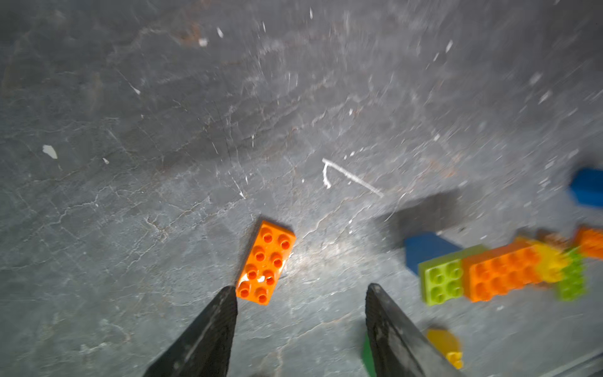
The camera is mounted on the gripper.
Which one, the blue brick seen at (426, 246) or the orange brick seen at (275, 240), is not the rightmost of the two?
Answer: the orange brick
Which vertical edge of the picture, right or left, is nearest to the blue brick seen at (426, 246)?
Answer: right
